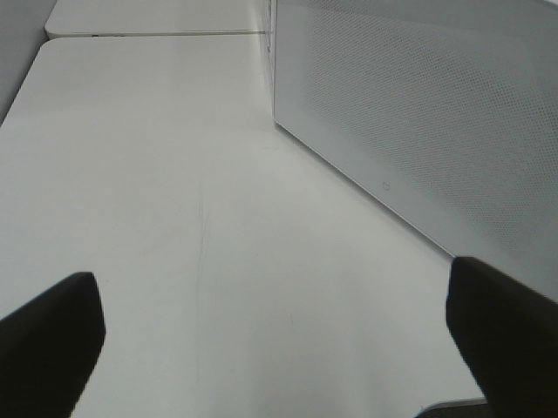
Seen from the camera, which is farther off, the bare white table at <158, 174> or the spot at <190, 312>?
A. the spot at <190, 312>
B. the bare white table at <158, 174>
B

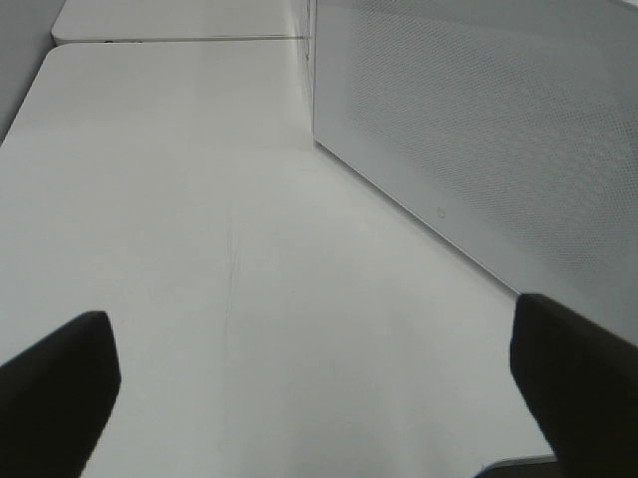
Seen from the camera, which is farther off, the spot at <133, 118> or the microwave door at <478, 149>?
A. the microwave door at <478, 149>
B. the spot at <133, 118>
B

